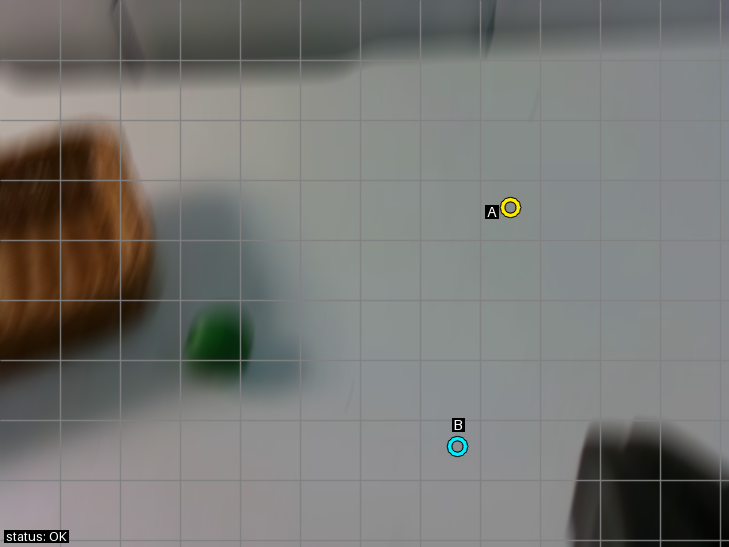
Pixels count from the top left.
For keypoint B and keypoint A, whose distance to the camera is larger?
Keypoint A.

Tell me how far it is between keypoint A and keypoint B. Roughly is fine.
0.23 metres.

